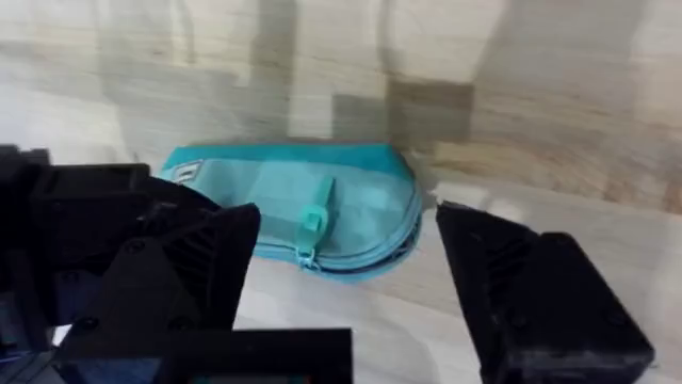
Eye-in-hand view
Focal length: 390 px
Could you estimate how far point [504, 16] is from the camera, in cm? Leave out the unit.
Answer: 23.0
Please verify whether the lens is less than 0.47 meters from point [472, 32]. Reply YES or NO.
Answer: YES
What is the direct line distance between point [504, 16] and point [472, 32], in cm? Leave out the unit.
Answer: 1.9
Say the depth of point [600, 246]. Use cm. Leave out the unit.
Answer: 27.0
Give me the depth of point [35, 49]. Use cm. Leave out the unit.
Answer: 36.9
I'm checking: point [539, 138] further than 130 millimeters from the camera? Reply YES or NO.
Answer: YES
